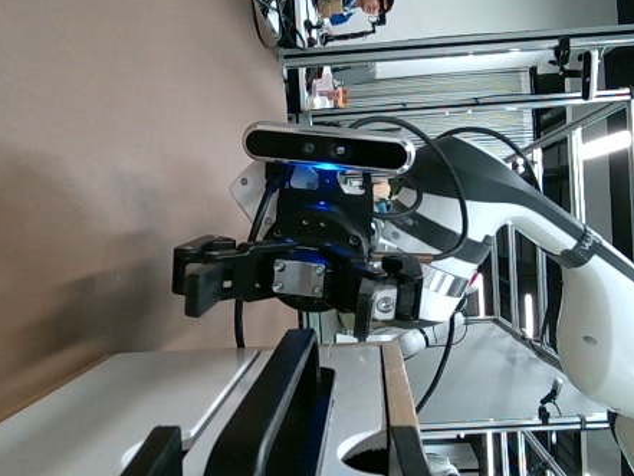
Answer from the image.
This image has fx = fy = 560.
Input: From the camera's point of view, which is nearer: the spot at (x=180, y=452) or the half-round notch at pixel (x=367, y=452)?
Output: The spot at (x=180, y=452).
Input: Give me the depth of the spot at (x=145, y=181). Round it.
Output: About 0.52 meters.
Input: how far away is the spot at (x=131, y=122) from the camera in this shot
Round it.
Output: About 0.49 meters.
Input: Which one is more distant from the lens: the spot at (x=29, y=232) or the spot at (x=416, y=446)?
Output: The spot at (x=29, y=232).
Input: Which is farther out, the spot at (x=19, y=355) or the spot at (x=368, y=158)?
Output: The spot at (x=368, y=158).
